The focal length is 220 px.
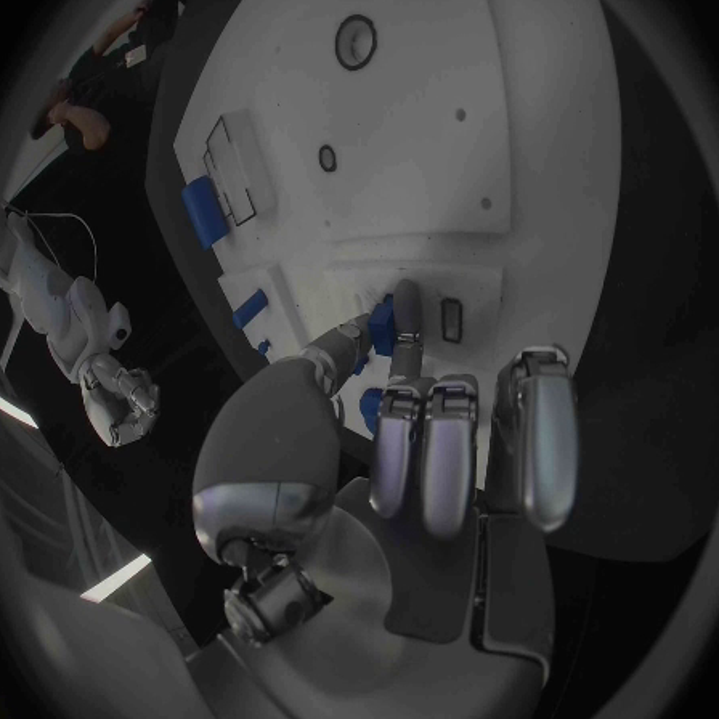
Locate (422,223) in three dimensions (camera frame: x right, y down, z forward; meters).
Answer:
(0.030, -0.052, 0.094)

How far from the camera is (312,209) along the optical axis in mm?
136

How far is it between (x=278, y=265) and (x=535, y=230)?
199 millimetres

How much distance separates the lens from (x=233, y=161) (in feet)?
0.433

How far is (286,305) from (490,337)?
18.1cm

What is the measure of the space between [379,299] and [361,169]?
0.213 ft

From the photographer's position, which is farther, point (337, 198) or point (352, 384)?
point (352, 384)

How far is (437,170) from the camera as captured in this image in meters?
0.076

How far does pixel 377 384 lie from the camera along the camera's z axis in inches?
8.45

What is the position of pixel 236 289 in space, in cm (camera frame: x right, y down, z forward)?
(-15.7, -7.1, 25.0)

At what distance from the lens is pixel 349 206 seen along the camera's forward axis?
0.111 m

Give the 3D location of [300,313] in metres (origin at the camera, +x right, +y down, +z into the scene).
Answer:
(-0.061, -0.038, 0.221)

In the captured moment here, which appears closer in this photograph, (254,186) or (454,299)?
(454,299)

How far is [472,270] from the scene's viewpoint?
9.4 cm

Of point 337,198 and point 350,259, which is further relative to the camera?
point 350,259

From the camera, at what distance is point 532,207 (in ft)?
0.218

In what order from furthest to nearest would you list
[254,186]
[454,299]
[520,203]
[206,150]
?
[206,150]
[254,186]
[454,299]
[520,203]

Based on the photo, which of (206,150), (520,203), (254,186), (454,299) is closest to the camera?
(520,203)

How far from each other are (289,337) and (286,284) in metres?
0.051

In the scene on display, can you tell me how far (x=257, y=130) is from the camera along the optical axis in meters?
0.116

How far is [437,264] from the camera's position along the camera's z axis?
106 mm

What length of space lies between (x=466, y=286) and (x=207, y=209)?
0.245 metres

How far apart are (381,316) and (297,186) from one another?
3.76 inches
